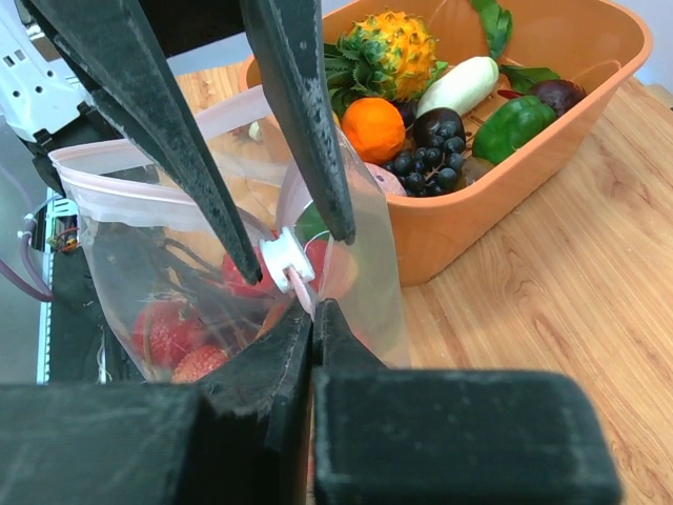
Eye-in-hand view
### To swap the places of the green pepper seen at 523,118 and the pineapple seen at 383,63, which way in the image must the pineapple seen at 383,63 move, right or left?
right

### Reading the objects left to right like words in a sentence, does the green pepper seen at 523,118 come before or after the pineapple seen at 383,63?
after

